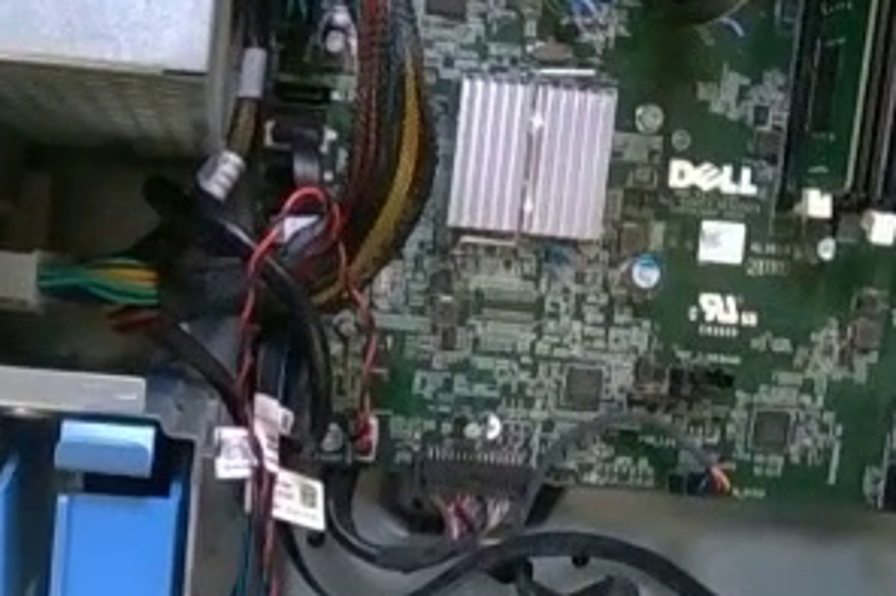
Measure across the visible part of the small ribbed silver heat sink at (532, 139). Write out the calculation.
True span ≈ 4.4 cm
Endpoints: (524, 235), (538, 72)
Span in pixels = √((538 − 524)² + (235 − 72)²) = 164 px
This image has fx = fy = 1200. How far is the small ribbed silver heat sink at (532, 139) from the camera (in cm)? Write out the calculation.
Depth = focal length × true span ÷ span in pixels = 1200 × 4.4 ÷ 164 = 32.2 cm
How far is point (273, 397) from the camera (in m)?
0.299
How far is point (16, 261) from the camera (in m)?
0.254
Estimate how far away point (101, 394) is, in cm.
20.4
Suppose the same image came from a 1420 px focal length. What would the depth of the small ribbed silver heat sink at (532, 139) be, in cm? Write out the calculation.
Depth = focal length × true span ÷ span in pixels = 1420 × 4.4 ÷ 164 = 38.1 cm
